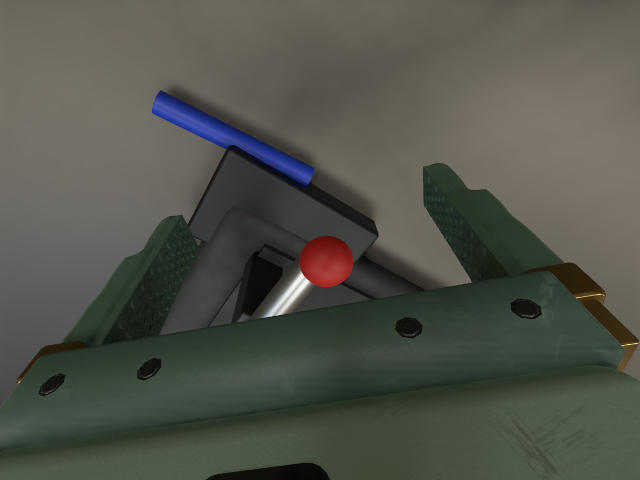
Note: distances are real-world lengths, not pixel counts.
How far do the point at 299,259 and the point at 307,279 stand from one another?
1.0 centimetres

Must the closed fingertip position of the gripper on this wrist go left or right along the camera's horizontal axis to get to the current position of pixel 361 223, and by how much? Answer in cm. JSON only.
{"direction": "right", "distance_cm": 4.0}

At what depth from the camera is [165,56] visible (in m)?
0.20

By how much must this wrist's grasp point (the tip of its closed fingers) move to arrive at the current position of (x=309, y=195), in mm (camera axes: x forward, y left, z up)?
(80, 0, 17)

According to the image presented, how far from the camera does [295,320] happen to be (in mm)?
66

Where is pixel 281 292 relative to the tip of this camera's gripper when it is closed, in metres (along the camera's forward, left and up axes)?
(0.020, 0.013, -0.042)

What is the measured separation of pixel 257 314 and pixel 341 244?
7.1 centimetres

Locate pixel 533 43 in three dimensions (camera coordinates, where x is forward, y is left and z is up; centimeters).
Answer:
(20.4, -13.4, 12.4)

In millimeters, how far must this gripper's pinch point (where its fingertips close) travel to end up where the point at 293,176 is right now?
86

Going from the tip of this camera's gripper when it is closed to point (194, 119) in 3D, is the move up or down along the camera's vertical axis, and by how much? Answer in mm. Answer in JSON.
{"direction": "up", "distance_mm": 63}

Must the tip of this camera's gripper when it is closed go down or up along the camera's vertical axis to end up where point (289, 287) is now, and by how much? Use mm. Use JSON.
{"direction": "down", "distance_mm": 39}

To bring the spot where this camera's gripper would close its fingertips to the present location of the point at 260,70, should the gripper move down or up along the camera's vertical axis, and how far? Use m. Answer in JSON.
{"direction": "up", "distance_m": 0.094}

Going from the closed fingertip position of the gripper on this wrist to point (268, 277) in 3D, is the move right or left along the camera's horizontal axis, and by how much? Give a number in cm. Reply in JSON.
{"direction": "left", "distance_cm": 3.0}

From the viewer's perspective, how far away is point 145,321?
0.361 feet

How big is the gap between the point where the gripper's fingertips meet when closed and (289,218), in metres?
0.09

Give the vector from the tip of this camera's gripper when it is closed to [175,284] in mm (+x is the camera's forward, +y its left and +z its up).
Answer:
(-18, 52, -33)

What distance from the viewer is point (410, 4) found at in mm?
190

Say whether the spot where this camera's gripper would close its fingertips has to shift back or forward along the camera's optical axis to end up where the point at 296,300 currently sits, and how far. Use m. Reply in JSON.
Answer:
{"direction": "forward", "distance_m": 0.021}

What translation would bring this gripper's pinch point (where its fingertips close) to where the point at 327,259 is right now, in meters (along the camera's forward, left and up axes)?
(-0.008, -0.011, -0.023)
